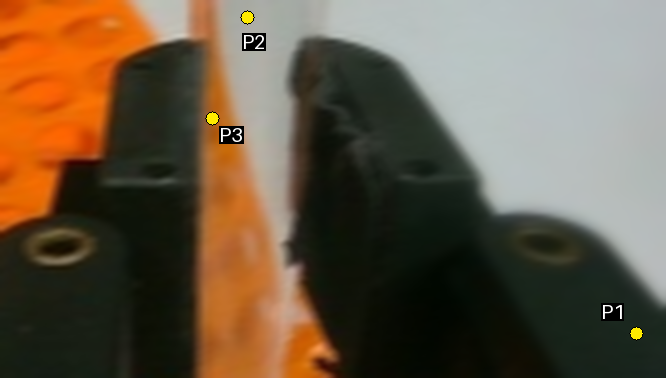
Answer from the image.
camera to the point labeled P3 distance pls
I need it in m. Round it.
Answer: about 0.08 metres
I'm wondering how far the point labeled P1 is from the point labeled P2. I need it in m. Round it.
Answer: about 0.04 metres
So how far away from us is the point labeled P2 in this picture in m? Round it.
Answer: about 0.07 metres
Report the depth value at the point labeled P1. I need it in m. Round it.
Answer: about 0.07 metres
